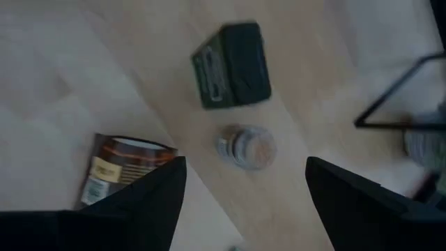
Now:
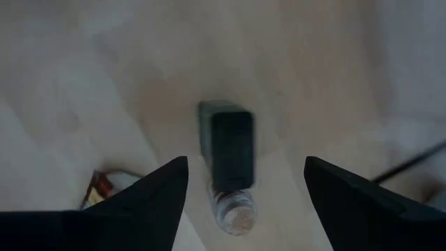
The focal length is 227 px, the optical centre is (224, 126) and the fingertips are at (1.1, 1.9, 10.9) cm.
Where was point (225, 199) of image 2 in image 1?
[240, 137]
